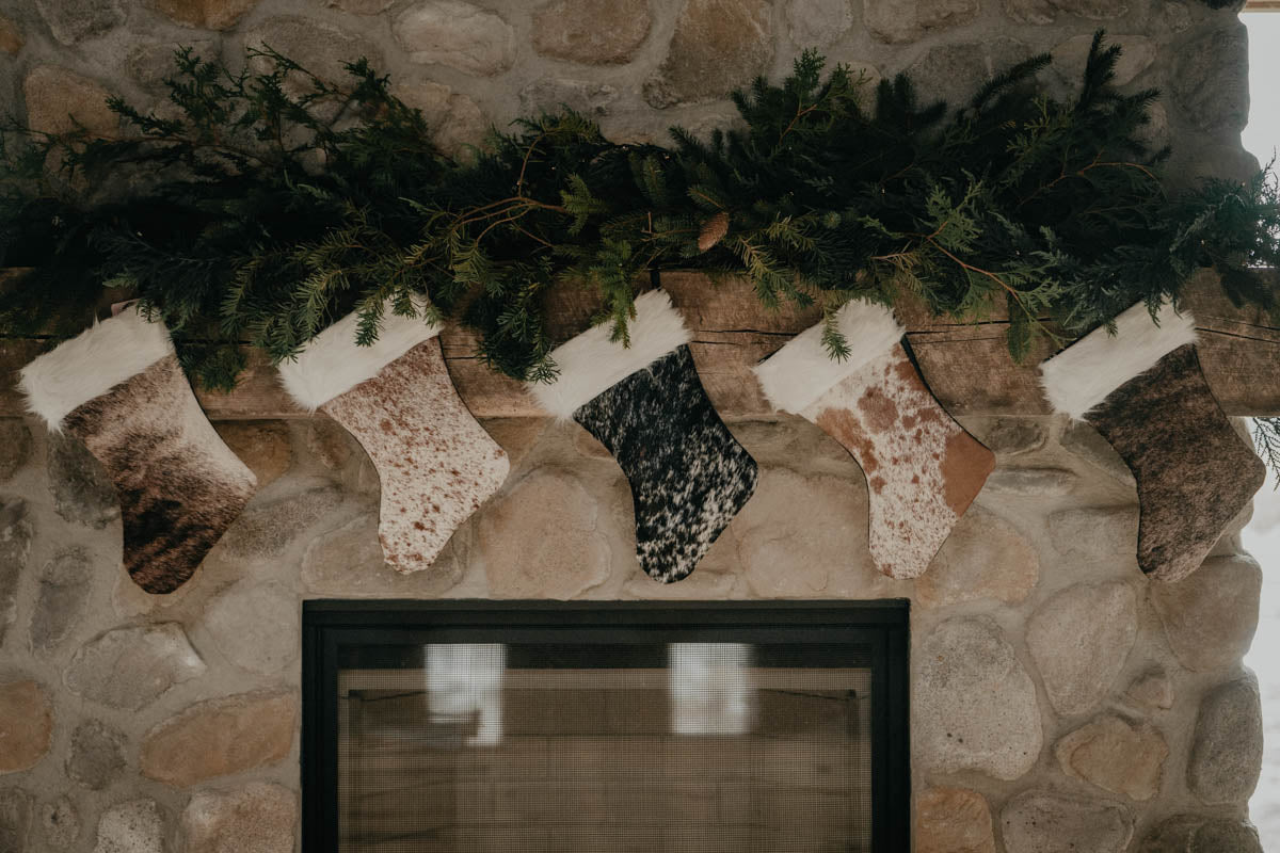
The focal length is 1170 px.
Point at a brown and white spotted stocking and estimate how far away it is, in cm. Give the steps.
Pixel: (145, 444)
Opposite edges: (85, 332), (204, 557)
Size in the image = √((204 − 85)² + (557 − 332)²) = 255 px
Actual size ≈ 40.3 cm
Depth = focal length × actual size ÷ size in the image = 1170 × 40.3 ÷ 255 = 184.9 cm
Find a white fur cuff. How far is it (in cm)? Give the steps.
Pixel: (609, 356)
Opposite edges: (538, 402), (677, 311)
Size in the image = √((677 − 538)² + (402 − 311)²) = 166 px
Actual size ≈ 25.8 cm
Depth = focal length × actual size ÷ size in the image = 1170 × 25.8 ÷ 166 = 181.8 cm
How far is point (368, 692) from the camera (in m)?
2.117
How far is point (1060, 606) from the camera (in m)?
2.041
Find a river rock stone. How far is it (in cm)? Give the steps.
Pixel: (369, 568)
Opposite edges: (302, 558), (461, 578)
Size in the image = √((461 − 302)² + (578 − 558)²) = 160 px
Actual size ≈ 27.8 cm
Depth = focal length × actual size ÷ size in the image = 1170 × 27.8 ÷ 160 = 203.3 cm
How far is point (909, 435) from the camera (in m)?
1.852
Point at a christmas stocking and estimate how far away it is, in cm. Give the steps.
Pixel: (655, 434)
Opposite edges: (607, 326), (706, 549)
Size in the image = √((706 − 607)² + (549 − 326)²) = 244 px
Actual size ≈ 38.8 cm
Depth = focal length × actual size ÷ size in the image = 1170 × 38.8 ÷ 244 = 186.0 cm
